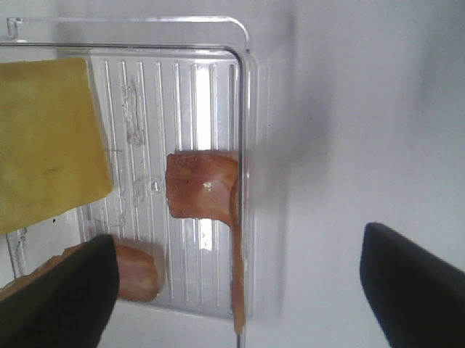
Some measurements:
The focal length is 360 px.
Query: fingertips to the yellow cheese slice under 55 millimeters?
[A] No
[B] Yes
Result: A
